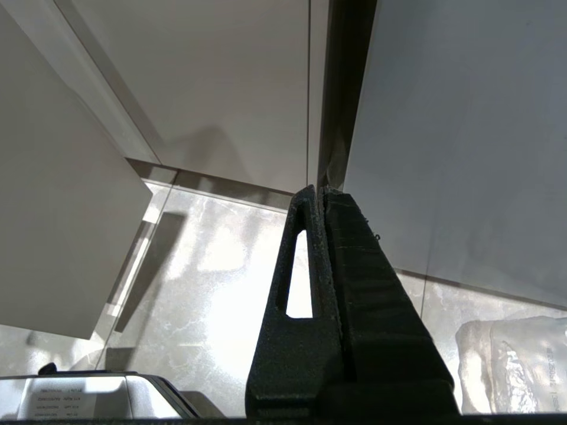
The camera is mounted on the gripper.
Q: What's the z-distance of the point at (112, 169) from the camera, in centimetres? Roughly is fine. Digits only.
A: 64
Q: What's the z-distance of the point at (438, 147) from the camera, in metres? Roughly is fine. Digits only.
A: 0.38
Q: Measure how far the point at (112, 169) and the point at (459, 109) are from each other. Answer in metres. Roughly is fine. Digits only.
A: 0.54
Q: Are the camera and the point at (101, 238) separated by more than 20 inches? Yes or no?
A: yes
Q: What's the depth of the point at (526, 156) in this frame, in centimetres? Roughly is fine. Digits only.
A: 36
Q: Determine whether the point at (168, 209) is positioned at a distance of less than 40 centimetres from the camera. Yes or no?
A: no
